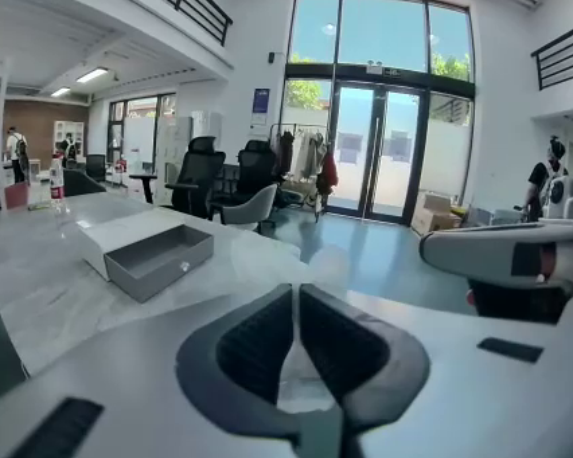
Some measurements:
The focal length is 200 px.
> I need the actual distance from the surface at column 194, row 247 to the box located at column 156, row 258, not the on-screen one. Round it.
about 0.1 m
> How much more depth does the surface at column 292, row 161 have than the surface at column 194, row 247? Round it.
about 3.0 m
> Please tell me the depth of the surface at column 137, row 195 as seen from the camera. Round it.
about 3.8 m
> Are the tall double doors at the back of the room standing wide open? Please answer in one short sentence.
No, the doors are closed.
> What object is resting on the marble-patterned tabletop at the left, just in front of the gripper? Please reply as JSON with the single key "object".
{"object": "open drawer-style box"}
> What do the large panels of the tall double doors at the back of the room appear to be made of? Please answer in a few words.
Clear glass
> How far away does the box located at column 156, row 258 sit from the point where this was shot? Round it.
about 0.5 m
